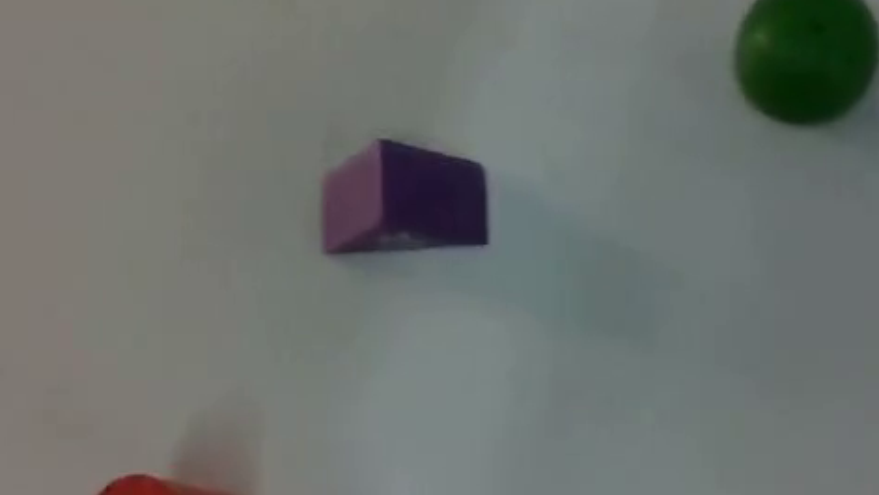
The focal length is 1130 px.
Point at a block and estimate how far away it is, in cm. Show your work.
Position in the image: (405, 197)
Endpoints: (321, 199), (487, 189)
Size in the image = √((487 − 321)² + (199 − 189)²) = 166 px
Actual size ≈ 5.8 cm
Distance from the camera = focal length × actual size ÷ size in the image = 1130 × 5.8 ÷ 166 = 39.5 cm
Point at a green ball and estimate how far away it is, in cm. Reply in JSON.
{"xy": [809, 51], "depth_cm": 34.3}
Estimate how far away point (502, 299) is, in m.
0.38
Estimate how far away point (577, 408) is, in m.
0.37
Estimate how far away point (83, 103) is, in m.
0.43
